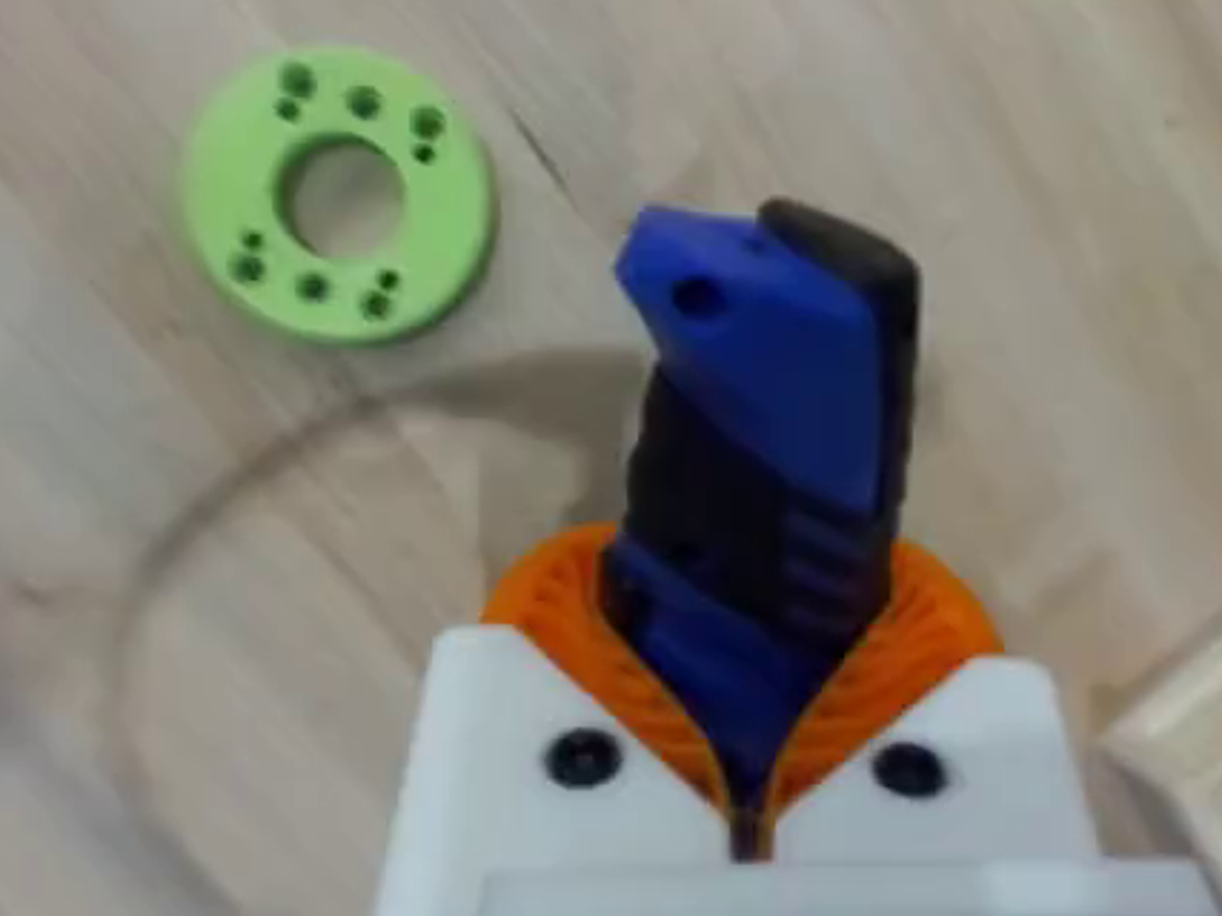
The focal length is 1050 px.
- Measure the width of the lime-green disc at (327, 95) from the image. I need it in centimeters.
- 8.8 cm
